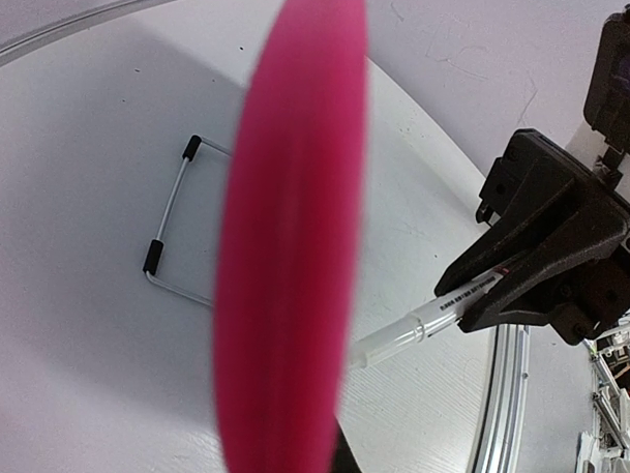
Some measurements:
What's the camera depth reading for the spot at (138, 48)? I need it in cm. 34.2 cm.
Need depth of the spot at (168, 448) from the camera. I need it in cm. 20.3 cm.
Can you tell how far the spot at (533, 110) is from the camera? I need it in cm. 61.8 cm.
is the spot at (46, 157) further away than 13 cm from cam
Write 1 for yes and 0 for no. 1
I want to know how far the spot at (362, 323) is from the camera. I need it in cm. 35.2 cm.
